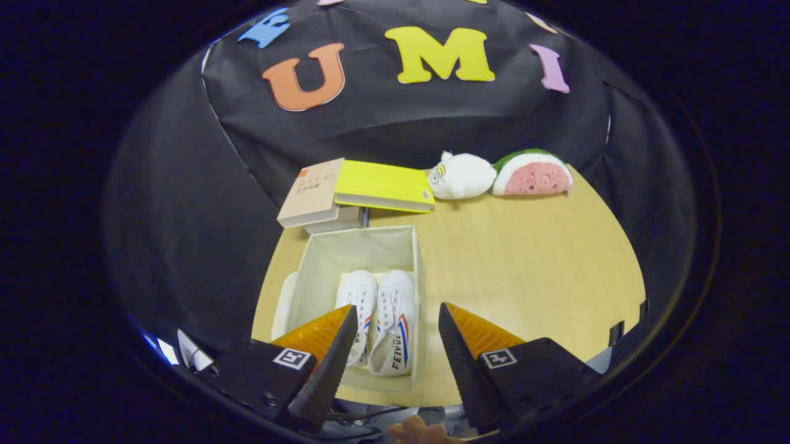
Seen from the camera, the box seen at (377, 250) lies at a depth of 360 millimeters.
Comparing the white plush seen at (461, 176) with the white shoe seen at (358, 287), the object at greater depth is the white plush.
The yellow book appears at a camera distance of 498 millimeters.
